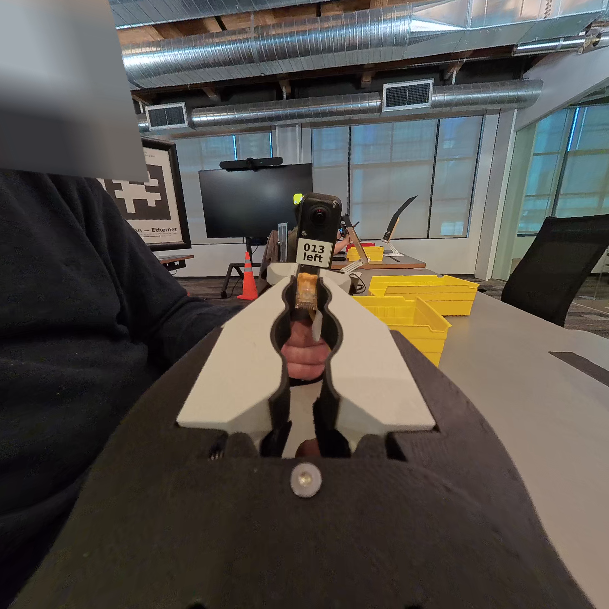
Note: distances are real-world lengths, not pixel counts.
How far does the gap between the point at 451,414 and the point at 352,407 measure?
0.083 feet

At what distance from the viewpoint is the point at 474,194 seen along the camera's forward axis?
4.681 metres

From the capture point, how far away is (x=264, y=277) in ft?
0.781

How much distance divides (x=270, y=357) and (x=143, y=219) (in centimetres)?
84.9

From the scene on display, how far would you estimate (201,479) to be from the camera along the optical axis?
1.94 inches

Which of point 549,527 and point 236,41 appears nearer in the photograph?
point 549,527

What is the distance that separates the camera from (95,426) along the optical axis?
0.866 feet

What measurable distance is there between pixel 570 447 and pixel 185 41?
409.2 cm

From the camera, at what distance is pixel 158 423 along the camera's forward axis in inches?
2.49

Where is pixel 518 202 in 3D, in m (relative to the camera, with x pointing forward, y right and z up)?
(4.297, 3.593, 1.720)

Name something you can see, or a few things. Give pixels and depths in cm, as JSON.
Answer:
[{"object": "black chair", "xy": [557, 264], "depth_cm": 106.4}, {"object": "table", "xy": [501, 387], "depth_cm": 42.8}]

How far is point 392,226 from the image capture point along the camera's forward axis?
2276mm

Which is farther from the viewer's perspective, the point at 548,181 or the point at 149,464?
the point at 548,181

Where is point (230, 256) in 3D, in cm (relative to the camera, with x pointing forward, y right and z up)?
(498.1, -143.8, 93.7)

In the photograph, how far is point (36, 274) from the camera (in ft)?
0.836

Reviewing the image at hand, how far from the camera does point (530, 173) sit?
14.545 ft

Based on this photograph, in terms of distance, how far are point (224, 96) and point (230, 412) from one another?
17.961 ft

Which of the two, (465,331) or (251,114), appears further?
(251,114)
